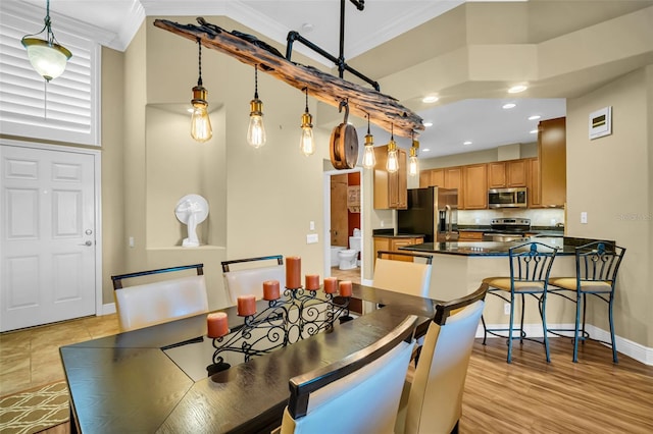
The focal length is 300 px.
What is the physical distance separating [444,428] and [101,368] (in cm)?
129

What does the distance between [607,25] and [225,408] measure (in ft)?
11.7

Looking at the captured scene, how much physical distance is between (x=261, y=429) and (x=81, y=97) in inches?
168

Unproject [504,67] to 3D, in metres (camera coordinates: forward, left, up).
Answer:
(2.57, -1.54, 1.29)

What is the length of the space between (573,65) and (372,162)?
204 cm

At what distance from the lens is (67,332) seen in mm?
3121

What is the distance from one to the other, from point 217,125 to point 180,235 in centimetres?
123

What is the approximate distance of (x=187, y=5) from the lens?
109 inches

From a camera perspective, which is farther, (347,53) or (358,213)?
(358,213)

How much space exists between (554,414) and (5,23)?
19.1ft

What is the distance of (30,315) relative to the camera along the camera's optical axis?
3.22m

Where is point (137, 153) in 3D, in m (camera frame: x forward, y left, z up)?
(3.22, 2.05, 0.69)

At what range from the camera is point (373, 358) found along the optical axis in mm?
673

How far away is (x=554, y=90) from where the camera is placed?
2.86m

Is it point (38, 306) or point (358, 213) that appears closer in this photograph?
point (38, 306)

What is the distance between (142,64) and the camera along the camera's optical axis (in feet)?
9.71

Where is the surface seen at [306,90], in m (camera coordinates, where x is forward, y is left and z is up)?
(1.57, 0.11, 0.67)

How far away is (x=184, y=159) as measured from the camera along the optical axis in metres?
3.19

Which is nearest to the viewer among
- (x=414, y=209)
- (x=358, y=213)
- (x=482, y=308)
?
(x=482, y=308)

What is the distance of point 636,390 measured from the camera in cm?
208

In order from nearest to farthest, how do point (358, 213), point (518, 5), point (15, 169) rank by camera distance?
point (518, 5) → point (15, 169) → point (358, 213)

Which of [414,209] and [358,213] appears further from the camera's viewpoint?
[358,213]

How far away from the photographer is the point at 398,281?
2.11 meters
